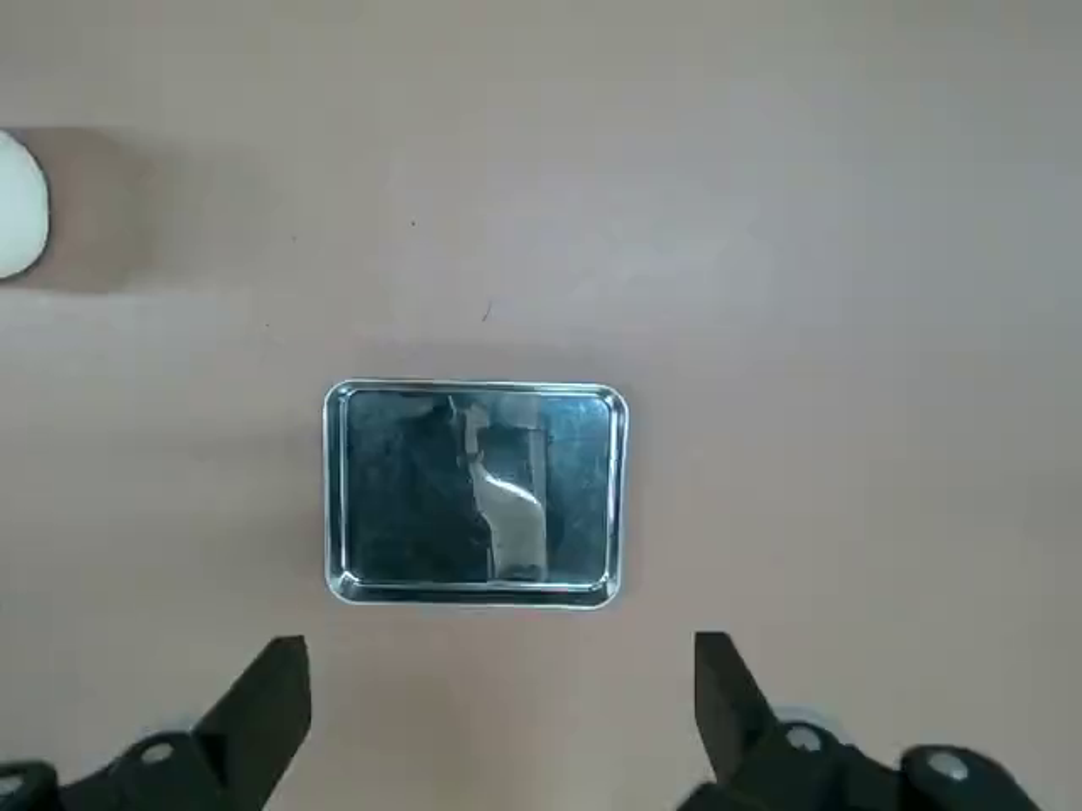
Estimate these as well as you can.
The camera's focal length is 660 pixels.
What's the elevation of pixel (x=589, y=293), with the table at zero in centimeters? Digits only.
0.0

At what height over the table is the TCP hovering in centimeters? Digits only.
43.2

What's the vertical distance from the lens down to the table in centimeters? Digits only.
58.0

